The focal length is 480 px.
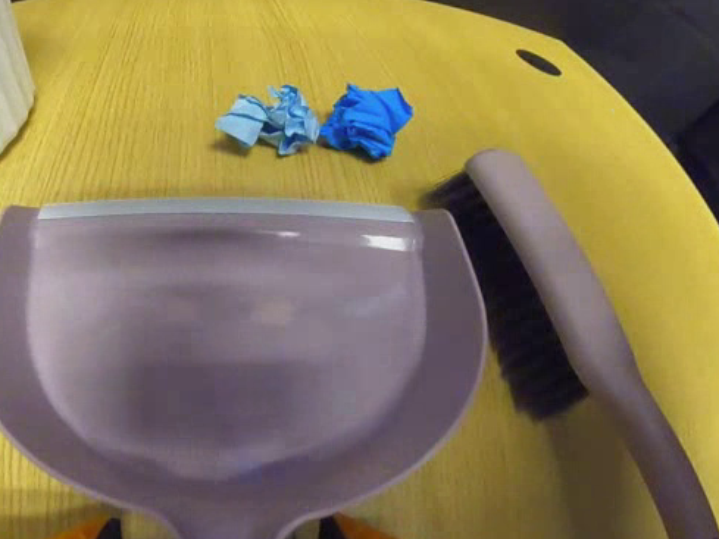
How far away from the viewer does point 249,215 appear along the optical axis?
19.4cm

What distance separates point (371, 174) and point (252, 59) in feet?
0.504

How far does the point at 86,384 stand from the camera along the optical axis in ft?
0.512

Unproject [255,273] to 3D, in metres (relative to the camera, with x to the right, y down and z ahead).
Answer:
(-0.044, 0.002, 0.197)

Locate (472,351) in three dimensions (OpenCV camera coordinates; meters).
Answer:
(0.043, 0.032, 0.171)

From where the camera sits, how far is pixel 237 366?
17.7 centimetres

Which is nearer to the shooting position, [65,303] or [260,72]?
[65,303]

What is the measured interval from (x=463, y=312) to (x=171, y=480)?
132mm

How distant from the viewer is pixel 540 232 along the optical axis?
0.665 ft

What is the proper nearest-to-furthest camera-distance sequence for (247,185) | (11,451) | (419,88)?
1. (11,451)
2. (247,185)
3. (419,88)

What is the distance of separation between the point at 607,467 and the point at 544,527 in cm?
5.7

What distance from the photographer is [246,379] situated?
17.5 centimetres

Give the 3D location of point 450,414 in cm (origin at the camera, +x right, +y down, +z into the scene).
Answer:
(3.4, 5.5, 15.5)

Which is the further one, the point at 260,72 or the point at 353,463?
the point at 260,72

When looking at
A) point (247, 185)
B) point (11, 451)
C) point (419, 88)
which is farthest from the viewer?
point (419, 88)

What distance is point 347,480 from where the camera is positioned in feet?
0.463

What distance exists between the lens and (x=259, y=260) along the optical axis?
198 millimetres

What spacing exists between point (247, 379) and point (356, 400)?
0.146ft

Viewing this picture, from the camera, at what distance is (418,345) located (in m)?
0.196

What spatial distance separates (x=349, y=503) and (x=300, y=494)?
18mm

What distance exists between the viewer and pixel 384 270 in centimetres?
21.0

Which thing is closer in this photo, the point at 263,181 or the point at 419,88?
the point at 263,181

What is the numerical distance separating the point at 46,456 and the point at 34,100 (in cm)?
29.1
